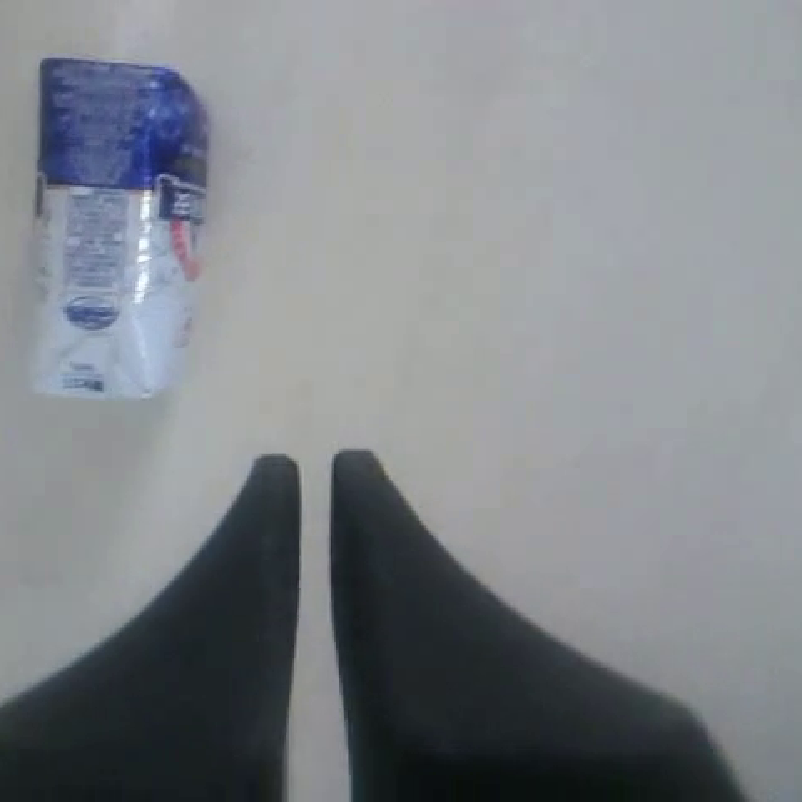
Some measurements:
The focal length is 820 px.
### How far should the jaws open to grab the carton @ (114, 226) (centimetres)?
5 cm

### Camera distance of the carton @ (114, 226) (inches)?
10 in

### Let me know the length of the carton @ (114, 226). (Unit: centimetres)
10 cm

